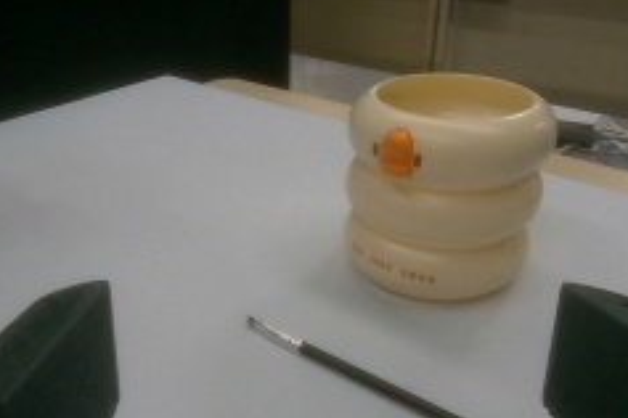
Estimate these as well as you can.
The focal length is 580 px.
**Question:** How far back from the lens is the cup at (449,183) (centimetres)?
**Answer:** about 26.8 cm

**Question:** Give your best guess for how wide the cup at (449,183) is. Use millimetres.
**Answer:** about 96 mm

